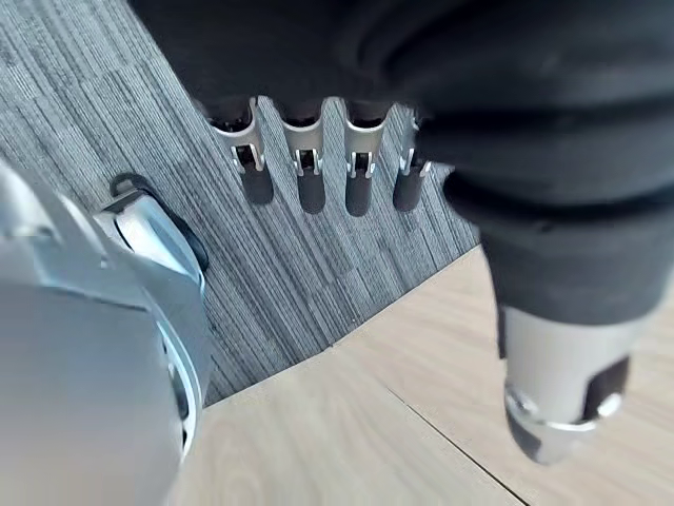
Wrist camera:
(1) How far does the camera sit from the surface at [455, 313] in centimeters?
Solution: The estimated depth of the surface at [455, 313] from the camera is 55.8 centimetres.
(2) Which sits closer to the camera, the surface at [486, 322] or the surface at [6, 371], in this frame?
Solution: Of the surface at [6, 371] and the surface at [486, 322], the one nearer the lens is the surface at [6, 371].
(3) What depth does the camera see the surface at [88, 102] at in centimeters?
Solution: From the lens, the surface at [88, 102] is about 47.3 centimetres away.
(4) Which one is farther, camera-wise: the surface at [494, 133] or the surface at [454, 429]?
Solution: Measured from the camera, the farther of the surface at [494, 133] and the surface at [454, 429] is the surface at [454, 429].
